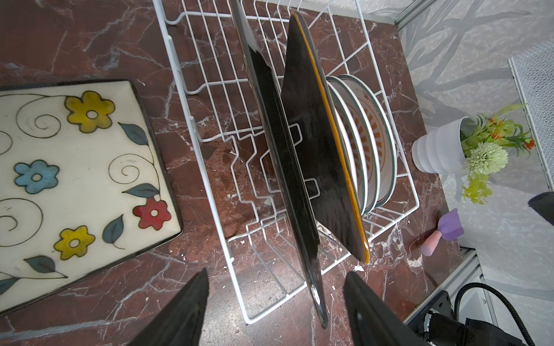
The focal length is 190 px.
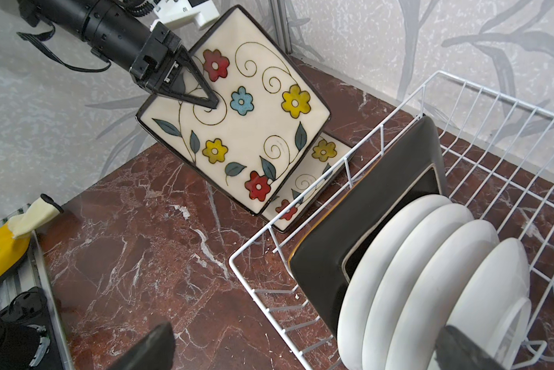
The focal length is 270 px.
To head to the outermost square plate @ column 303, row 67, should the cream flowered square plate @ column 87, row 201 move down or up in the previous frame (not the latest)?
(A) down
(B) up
(B)

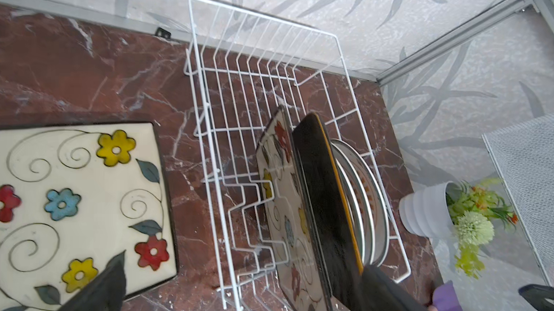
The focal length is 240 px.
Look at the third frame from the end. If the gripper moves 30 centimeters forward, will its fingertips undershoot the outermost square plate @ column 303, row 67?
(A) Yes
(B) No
(B)

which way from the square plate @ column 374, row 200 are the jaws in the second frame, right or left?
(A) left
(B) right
(A)

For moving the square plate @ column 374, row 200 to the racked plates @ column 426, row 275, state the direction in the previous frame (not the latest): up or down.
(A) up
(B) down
(B)

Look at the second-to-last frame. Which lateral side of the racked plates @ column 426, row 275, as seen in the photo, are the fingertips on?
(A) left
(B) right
(A)

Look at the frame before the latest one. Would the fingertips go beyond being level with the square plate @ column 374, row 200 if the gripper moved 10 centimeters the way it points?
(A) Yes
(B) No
(B)

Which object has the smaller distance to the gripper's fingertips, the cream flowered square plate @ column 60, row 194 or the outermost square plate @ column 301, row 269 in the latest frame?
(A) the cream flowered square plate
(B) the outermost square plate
(B)

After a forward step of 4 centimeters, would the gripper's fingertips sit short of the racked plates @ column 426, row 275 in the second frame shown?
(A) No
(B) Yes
(B)

